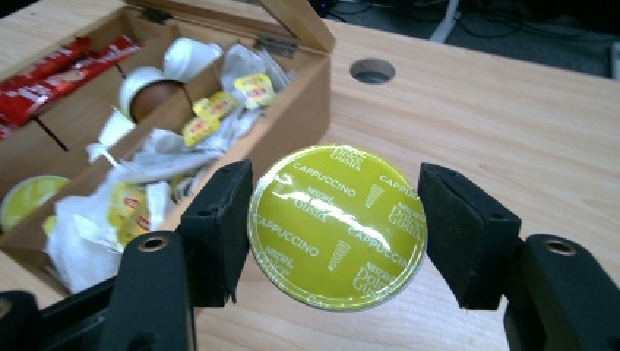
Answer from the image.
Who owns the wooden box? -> I can't tell from the photo who owns it.
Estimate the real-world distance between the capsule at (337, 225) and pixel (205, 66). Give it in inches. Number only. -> 8.7
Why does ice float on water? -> Ice floats because it is less dense than liquid water.
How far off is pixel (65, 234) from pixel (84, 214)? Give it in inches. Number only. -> 0.5
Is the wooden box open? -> Yes, it's open.
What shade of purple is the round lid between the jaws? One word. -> Green
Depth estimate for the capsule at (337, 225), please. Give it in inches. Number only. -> 3.1
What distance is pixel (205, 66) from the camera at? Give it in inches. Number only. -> 10.0
